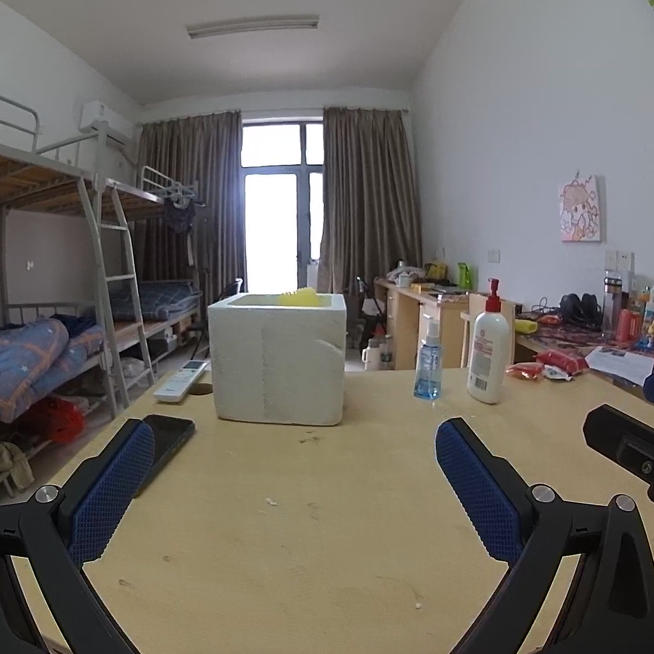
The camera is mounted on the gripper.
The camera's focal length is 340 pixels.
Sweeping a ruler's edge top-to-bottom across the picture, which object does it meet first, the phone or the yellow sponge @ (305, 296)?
the yellow sponge
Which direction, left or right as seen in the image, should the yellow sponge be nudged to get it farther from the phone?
right
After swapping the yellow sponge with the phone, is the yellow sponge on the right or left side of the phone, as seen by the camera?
left
